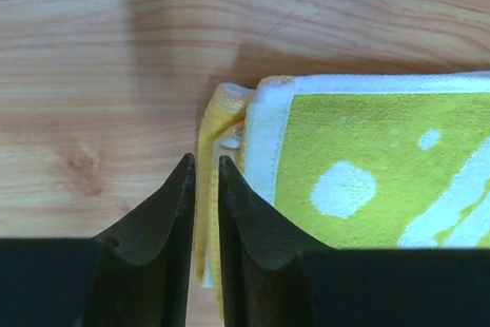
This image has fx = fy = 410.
**Given the gripper's current pointing direction, how far ahead of the fingertips is the lemon towel at pixel (372, 160)?**
0.015 m from the fingertips.

**The lemon towel at pixel (372, 160) is on the left or the right of the end effector?**
Hmm, right.

